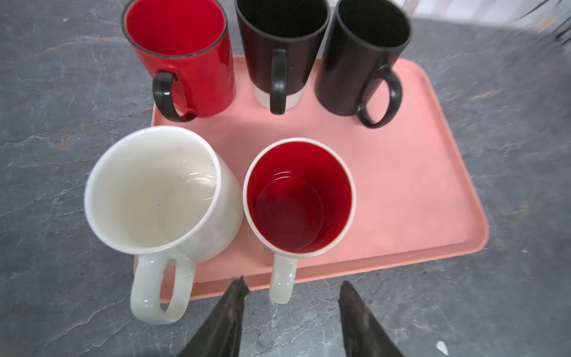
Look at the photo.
To slide the all-black mug at 348,77 toward the red mug at 182,46, which way do I push it, right or left, from the camera's view?
left
Suppose another picture is butted against this photo's right edge. Is the pink tray at 401,185 nearer that shared border than the opposite edge?
yes
Would a person facing the camera need to reach to their right to get the pink tray at 401,185?
no
If you push the red mug at 182,46 sideways from its right side, as seen from the camera, does it move away from the gripper or toward the gripper?
away from the gripper
